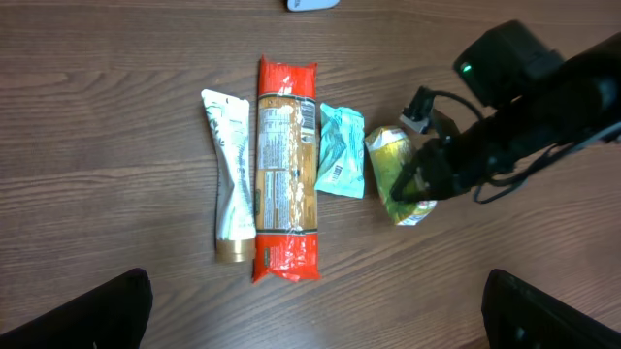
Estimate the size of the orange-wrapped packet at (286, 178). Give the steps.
Physical size: about 28.8 cm
Endpoints: (286, 65), (286, 278)
Size in pixels = 278 - 65 = 213 px
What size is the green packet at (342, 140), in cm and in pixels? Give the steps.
Physical size: about 12.2 cm
Endpoints: (339, 194), (344, 108)
Size in pixels = sqrt((344 - 339)^2 + (194 - 108)^2) = 86 px
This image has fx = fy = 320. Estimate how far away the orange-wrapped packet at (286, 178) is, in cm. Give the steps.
Depth = focal length * physical size / size in pixels = 320 * 28.8 / 213 = 43.3 cm
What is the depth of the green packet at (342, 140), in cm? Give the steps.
Depth = focal length * physical size / size in pixels = 320 * 12.2 / 86 = 45.4 cm
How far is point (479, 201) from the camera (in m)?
0.540
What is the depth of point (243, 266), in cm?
41.6
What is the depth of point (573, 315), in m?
0.066
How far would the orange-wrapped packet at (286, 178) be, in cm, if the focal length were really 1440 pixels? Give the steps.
Depth = focal length * physical size / size in pixels = 1440 * 28.8 / 213 = 194.7 cm
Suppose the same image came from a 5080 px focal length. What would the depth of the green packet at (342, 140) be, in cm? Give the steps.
Depth = focal length * physical size / size in pixels = 5080 * 12.2 / 86 = 720.7 cm
